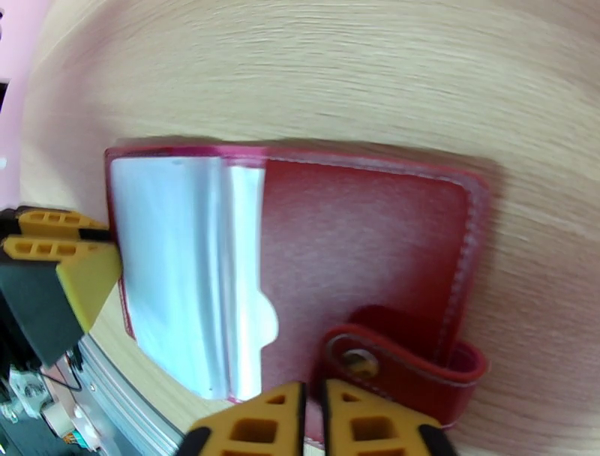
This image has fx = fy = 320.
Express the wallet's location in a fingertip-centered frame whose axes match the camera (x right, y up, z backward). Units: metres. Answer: [-0.012, 0.040, 0.002]
